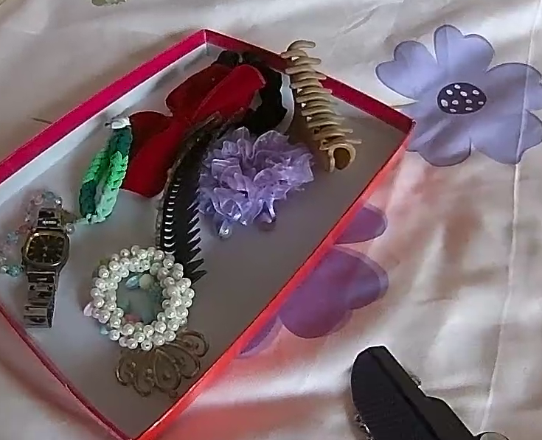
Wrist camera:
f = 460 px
Where in the image do you see the watch, and how far from the camera (in cm)?

(46, 253), 26 cm

Give the pixel coordinates of the purple scrunchie.

(256, 172)

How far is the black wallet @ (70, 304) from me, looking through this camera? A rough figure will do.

Not in this picture.

